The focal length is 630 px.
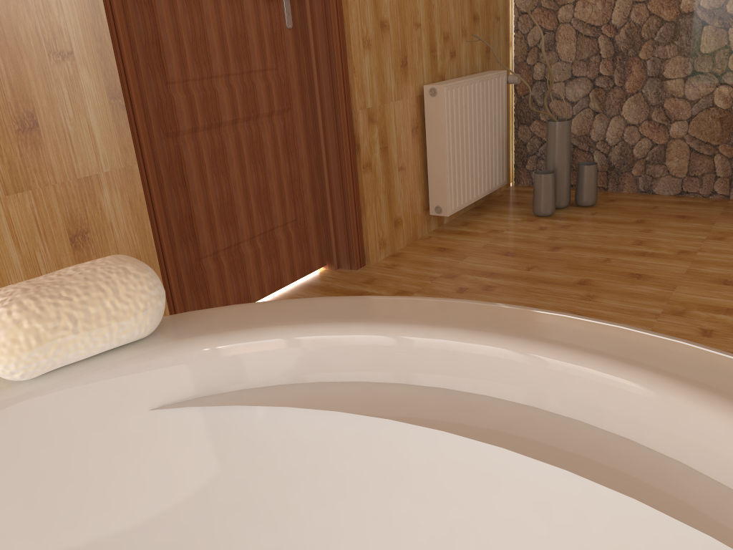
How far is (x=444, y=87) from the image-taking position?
9.17 feet

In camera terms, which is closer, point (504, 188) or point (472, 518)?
point (472, 518)

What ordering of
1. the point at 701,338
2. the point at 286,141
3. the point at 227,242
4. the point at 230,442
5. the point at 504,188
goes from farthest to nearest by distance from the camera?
the point at 504,188, the point at 286,141, the point at 227,242, the point at 701,338, the point at 230,442

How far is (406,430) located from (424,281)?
76.7 inches

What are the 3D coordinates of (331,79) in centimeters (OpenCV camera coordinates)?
(-14, -75, 244)

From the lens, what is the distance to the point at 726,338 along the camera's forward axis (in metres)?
1.90

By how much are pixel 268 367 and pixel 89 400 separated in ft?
0.51

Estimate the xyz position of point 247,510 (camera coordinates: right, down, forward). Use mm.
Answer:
(-117, 232, 625)

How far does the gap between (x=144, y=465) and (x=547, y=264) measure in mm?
2220

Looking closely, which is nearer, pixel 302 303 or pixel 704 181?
pixel 302 303

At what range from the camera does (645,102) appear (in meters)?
3.26

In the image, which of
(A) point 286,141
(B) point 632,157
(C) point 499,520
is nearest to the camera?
(C) point 499,520

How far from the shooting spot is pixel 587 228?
2.97 meters

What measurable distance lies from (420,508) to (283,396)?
171 millimetres

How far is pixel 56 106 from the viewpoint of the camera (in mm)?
1541

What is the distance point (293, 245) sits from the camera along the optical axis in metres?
2.55

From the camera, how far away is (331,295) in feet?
8.11

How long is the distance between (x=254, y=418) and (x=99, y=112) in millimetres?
1304

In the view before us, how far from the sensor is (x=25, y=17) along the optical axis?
145cm

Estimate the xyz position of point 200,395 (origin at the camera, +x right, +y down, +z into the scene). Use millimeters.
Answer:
(-154, 112, 589)

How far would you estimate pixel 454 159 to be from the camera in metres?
2.97

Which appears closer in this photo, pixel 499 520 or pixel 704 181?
pixel 499 520

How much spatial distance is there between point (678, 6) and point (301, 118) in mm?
1954
